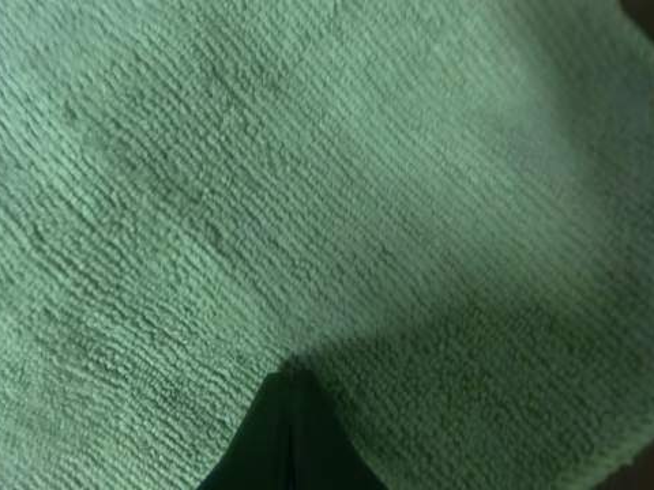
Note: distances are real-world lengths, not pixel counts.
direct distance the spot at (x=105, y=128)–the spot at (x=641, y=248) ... 116 millimetres
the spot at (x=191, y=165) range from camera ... 95 millimetres
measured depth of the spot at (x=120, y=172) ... 95 millimetres
